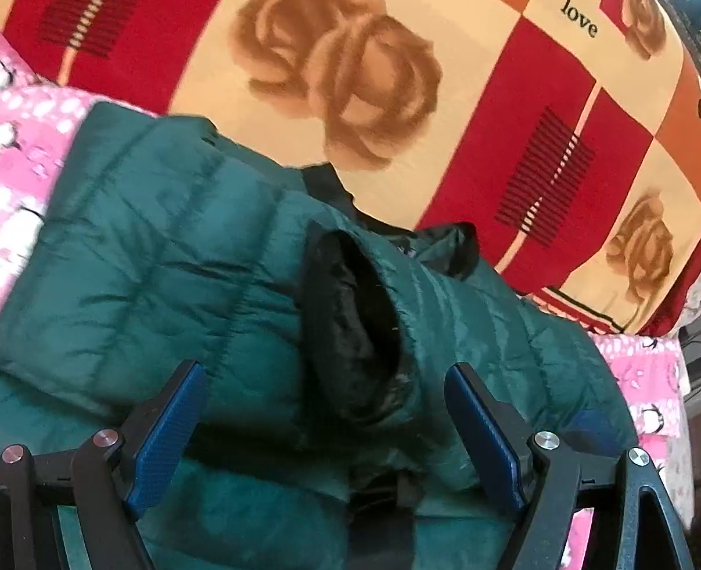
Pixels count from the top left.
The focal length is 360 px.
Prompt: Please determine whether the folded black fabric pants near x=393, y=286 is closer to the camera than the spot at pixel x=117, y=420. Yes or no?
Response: I can't see the folded black fabric pants here.

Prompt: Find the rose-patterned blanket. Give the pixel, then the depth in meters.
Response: x=347, y=71, 0.277 m

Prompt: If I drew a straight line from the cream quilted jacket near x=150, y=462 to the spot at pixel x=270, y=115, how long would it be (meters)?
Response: No cream quilted jacket in view, so I can't say.

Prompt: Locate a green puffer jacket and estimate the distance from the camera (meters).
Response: x=144, y=269, 0.146 m

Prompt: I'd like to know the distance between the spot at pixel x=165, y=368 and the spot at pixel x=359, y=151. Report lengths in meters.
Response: The distance is about 0.252 m.

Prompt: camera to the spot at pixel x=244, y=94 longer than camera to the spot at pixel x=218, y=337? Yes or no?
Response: yes

